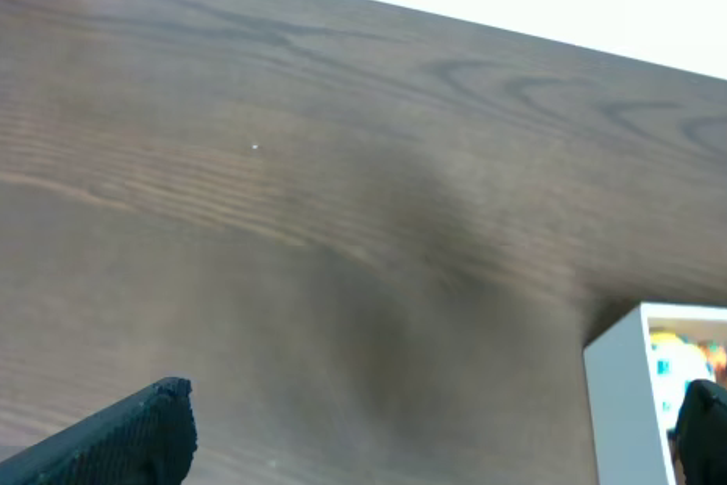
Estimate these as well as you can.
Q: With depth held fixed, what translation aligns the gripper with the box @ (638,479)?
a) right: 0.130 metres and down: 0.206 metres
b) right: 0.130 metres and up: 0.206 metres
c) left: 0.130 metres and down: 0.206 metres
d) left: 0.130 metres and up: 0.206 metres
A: a
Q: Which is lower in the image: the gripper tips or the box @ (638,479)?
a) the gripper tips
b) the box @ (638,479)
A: b
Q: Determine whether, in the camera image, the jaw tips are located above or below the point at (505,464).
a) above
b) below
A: a
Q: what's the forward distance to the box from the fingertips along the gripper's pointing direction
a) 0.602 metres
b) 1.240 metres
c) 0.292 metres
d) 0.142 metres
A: d
